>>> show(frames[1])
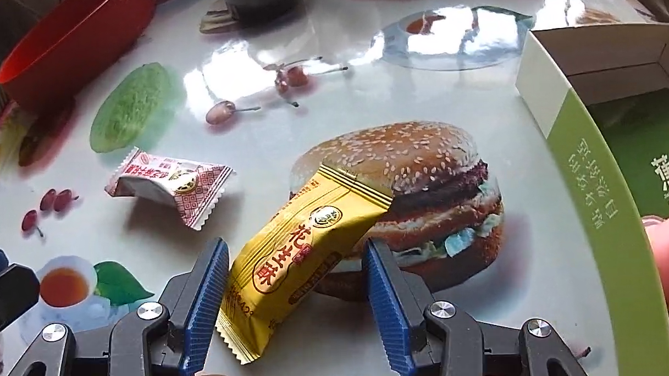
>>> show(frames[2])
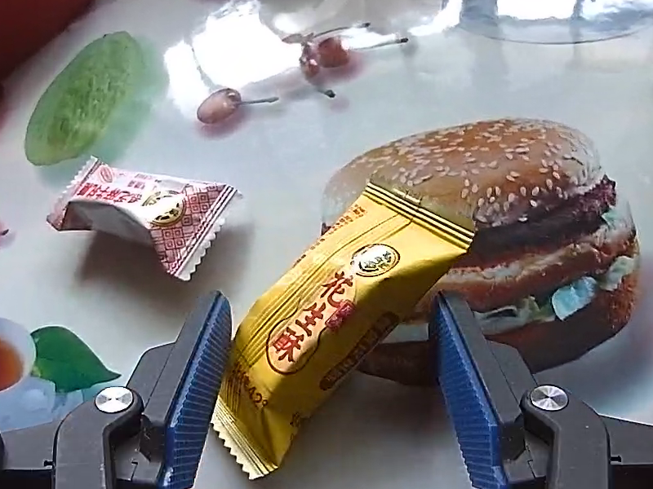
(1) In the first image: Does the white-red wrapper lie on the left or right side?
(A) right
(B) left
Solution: (B)
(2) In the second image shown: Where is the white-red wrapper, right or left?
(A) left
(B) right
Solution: (A)
